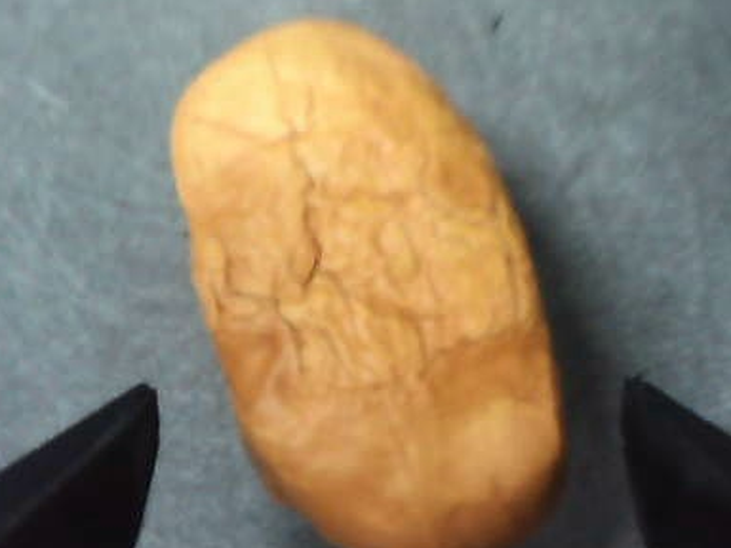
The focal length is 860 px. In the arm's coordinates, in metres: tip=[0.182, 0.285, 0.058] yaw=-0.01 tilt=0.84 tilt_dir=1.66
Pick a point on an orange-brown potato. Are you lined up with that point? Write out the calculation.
Orange-brown potato: at (364, 286)
Spot straight below the gripper: (395, 410)
Gap right in the picture ≈ -0.003 m
Gap up in the picture ≈ 0.015 m
Picture right, in the arm's axes = (cos(yaw), sin(yaw)) = (cos(-0.01), sin(-0.01)) = (1.000, -0.010)
Picture up, in the arm's axes = (-sin(yaw), cos(yaw)) = (0.010, 1.000)
Move = gap right × picture right + gap up × picture up = -0.003 × (1.000, -0.010) + 0.015 × (0.010, 1.000) = (-0.003, 0.015) m
Goal = tip + move = (0.182, 0.285) + (-0.003, 0.015) = (0.179, 0.300) m
Distance to move = √((-0.003)² + 0.015²) = 0.015 m
Lined up (within 0.02 m)? 0.015 < 0.02, so yes
